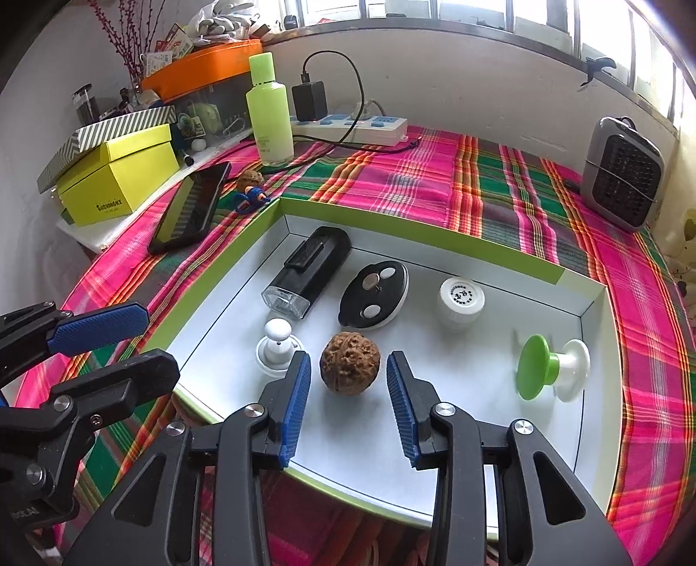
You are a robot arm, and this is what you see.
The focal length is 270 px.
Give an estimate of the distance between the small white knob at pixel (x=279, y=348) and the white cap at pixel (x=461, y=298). 3.8 in.
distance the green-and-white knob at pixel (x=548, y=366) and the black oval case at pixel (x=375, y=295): 3.8 in.
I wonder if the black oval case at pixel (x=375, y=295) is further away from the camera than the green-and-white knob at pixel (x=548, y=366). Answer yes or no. Yes.
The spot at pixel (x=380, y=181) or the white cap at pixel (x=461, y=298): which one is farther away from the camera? The spot at pixel (x=380, y=181).
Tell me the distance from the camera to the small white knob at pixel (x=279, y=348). 4.9 in.
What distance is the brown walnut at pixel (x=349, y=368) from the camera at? 4.5 in.
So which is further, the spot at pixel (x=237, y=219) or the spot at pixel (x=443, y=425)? The spot at pixel (x=237, y=219).
